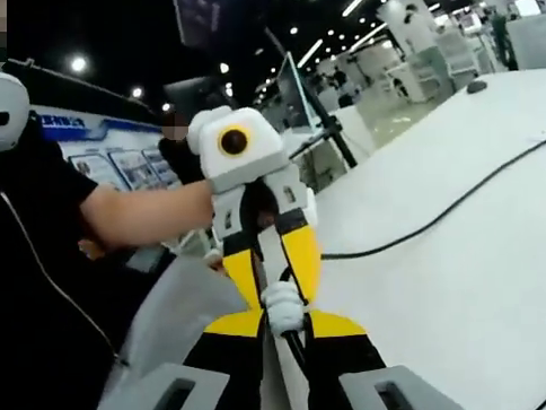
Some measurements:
In camera coordinates, the spot at pixel (368, 305) has a depth of 25.9 centimeters.
The spot at pixel (441, 291) appears at a camera distance of 20.2 centimeters.
In this photo, of the spot at pixel (322, 342) and the spot at pixel (433, 131), the one closer to the camera is the spot at pixel (322, 342).
Checking the spot at pixel (367, 85) against the spot at pixel (378, 179), the one with less depth is the spot at pixel (378, 179).
